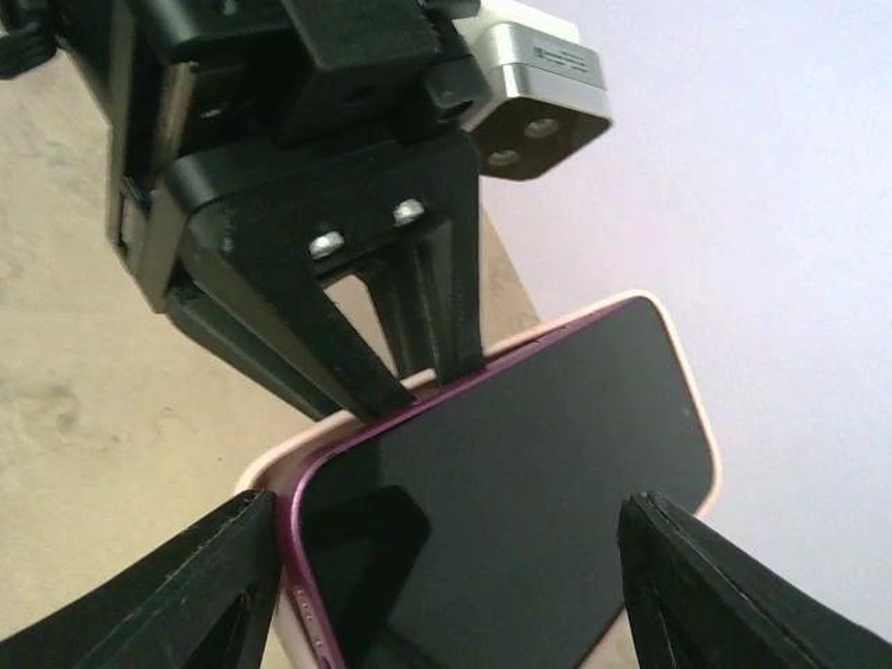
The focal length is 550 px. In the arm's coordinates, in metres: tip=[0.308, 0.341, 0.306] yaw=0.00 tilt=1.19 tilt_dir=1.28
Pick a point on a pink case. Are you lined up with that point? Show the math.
Pink case: pixel (271, 473)
Spot straight below the gripper: (420, 534)
Error right in the picture ≈ -0.027 m
Error up in the picture ≈ 0.008 m
Picture right, in the arm's axes = (cos(yaw), sin(yaw)) = (cos(0.00), sin(0.00)) = (1.000, 0.000)
Picture up, in the arm's axes = (-sin(yaw), cos(yaw)) = (0.000, 1.000)
Move = error right × picture right + error up × picture up = -0.027 × (1.000, 0.000) + 0.008 × (0.000, 1.000) = (-0.027, 0.008) m
Goal = tip + move = (0.308, 0.341) + (-0.027, 0.008) = (0.281, 0.349) m
Length of the move = √((-0.027)² + 0.008²) = 0.028 m
Lined up (within 0.02 m)? 0.028 ≥ 0.02, so no
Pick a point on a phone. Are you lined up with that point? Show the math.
Phone: pixel (448, 533)
Spot straight below the gripper: (420, 534)
Error right in the picture ≈ 0.007 m
Error up in the picture ≈ 0.001 m
Picture right, in the arm's axes = (cos(yaw), sin(yaw)) = (cos(0.00), sin(0.00)) = (1.000, 0.000)
Picture up, in the arm's axes = (-sin(yaw), cos(yaw)) = (0.000, 1.000)
Move = error right × picture right + error up × picture up = 0.007 × (1.000, 0.000) + 0.001 × (0.000, 1.000) = (0.007, 0.001) m
Goal = tip + move = (0.308, 0.341) + (0.007, 0.001) = (0.315, 0.342) m
Length of the move = √(0.007² + 0.001²) = 0.007 m
Lined up (within 0.02 m)? 0.007 < 0.02, so yes
